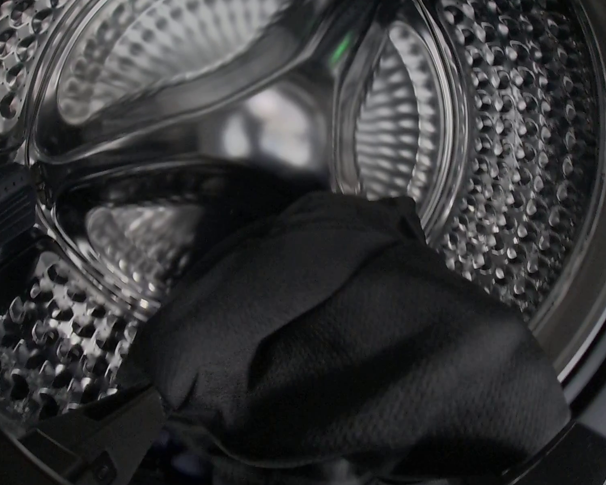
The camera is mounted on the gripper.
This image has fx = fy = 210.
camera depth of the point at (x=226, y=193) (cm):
16.8
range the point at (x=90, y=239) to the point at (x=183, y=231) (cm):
10.8
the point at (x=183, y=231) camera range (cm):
18.0
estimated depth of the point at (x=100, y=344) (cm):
13.5
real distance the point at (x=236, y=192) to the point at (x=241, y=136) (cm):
4.5
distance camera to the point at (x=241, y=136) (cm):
14.6
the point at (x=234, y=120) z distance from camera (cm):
13.9
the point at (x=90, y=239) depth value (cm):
15.2
